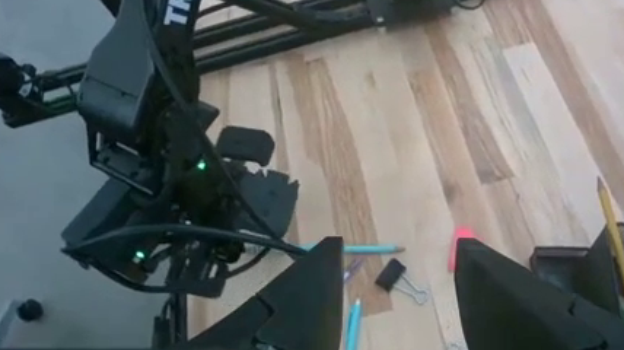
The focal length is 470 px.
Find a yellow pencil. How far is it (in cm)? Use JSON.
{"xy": [614, 236], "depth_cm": 40.1}
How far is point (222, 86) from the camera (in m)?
0.694
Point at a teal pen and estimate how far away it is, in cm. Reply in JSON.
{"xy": [356, 308], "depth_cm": 50.7}
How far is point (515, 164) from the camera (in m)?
0.555
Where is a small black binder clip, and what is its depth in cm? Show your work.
Pixel: (391, 279)
Edges: (384, 270), (426, 301)
Apparent size = √((426 − 384)² + (301 − 270)²) = 52 px
True size ≈ 5.5 cm
Distance = focal length × true size / apparent size = 470 × 5.5 / 52 = 49.7 cm
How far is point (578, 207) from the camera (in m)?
0.518
